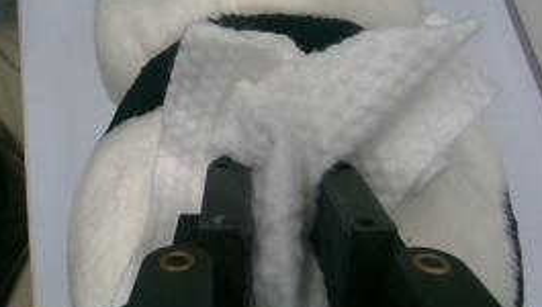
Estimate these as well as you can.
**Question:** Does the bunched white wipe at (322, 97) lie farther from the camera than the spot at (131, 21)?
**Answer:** No.

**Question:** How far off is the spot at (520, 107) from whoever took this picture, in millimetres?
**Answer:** 276 mm.

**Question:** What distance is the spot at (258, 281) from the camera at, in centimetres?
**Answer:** 8.6 cm.

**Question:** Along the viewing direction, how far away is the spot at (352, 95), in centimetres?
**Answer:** 9.6 cm.

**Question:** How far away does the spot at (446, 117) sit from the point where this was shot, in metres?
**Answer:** 0.106 m.

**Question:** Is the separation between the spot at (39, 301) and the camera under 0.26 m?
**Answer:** Yes.

